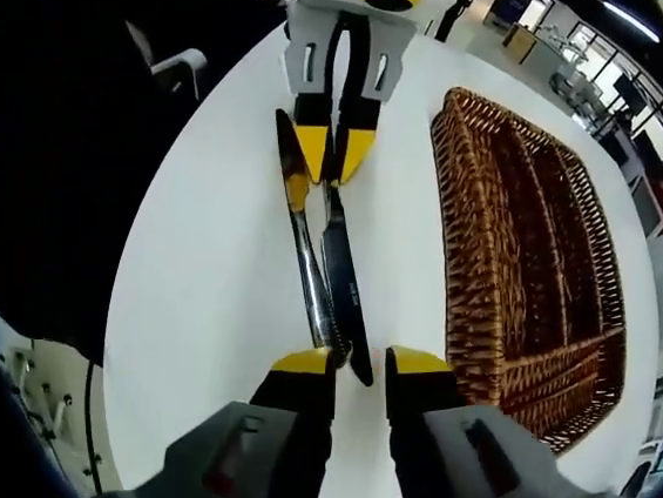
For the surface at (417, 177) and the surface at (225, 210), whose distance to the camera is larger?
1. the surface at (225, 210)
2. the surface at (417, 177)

2

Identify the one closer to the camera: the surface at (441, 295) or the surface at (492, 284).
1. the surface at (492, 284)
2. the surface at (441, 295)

1

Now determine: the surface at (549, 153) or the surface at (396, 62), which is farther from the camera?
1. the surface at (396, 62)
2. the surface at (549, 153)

2

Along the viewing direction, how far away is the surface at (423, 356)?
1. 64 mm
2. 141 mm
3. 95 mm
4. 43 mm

3

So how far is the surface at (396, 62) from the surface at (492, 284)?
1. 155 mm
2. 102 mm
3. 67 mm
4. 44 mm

1

